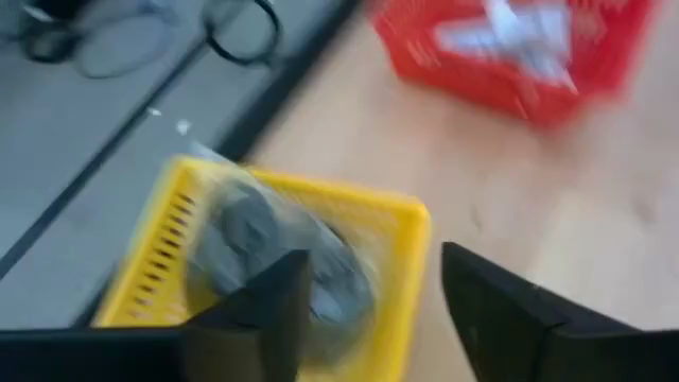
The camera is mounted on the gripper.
(1) What's the approach distance from the fingertips to the wrapped dark puck seen at [265, 249]? Use centimetres. A rough figure will do.
Solution: 7 centimetres
(2) What's the horizontal offset of the wrapped dark puck seen at [265, 249] from the tool tip in this view? Use centimetres. A rough figure will do.
Solution: Left by 5 centimetres
